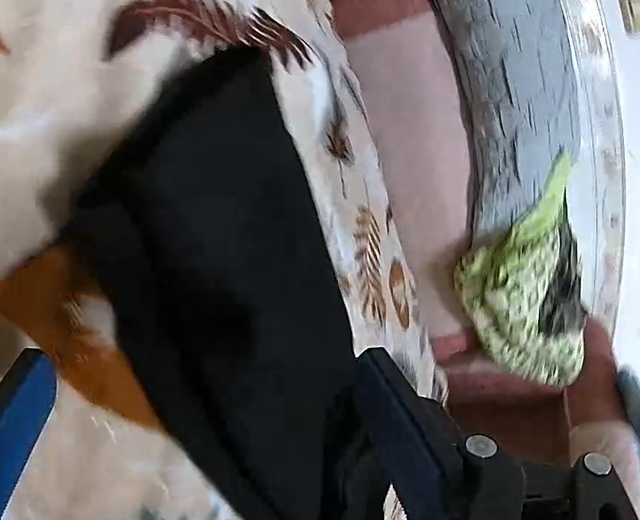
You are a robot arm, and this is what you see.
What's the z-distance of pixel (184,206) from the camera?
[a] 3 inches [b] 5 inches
b

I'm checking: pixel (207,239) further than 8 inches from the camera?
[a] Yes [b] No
b

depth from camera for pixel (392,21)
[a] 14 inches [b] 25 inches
b

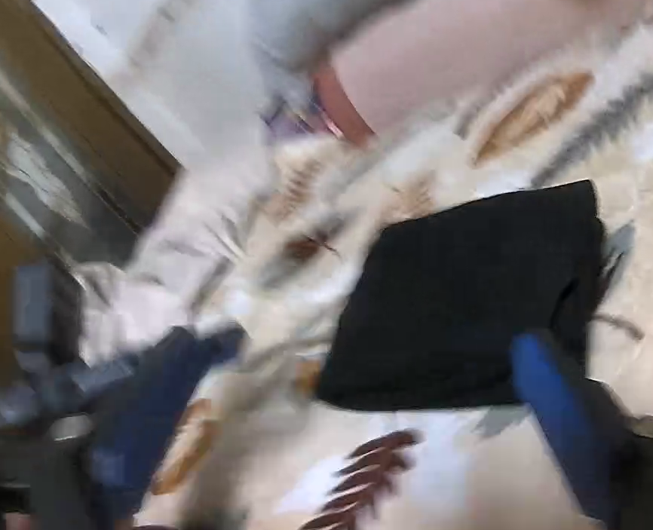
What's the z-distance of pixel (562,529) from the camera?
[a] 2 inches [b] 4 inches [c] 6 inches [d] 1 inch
c

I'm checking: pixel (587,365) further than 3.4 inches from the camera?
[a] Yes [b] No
a

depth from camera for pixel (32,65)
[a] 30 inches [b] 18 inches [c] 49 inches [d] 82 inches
c

